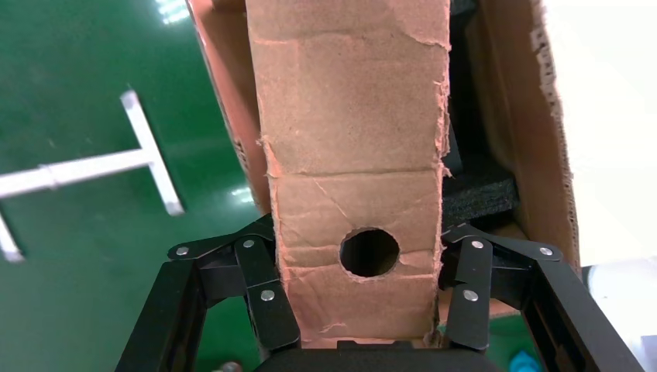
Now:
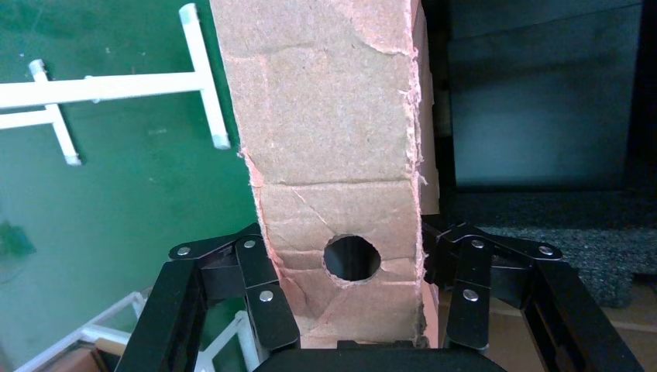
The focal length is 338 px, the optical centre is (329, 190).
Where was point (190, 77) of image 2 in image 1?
[137, 154]
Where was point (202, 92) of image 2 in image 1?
[151, 166]
